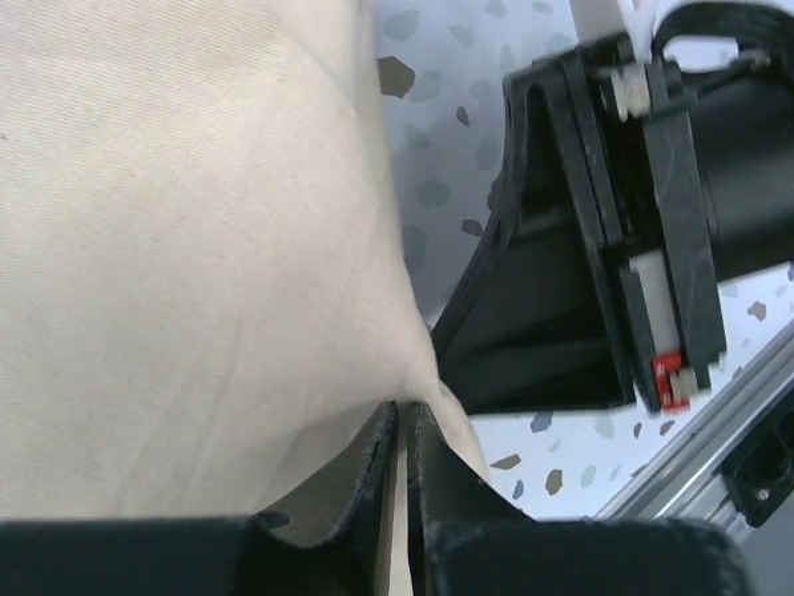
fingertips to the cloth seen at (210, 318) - 2.3 in.
